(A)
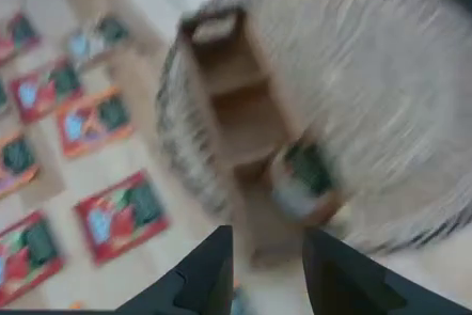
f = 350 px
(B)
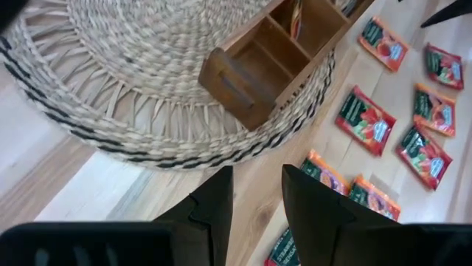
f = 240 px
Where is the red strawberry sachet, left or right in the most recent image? Right
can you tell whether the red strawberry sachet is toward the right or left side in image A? Left
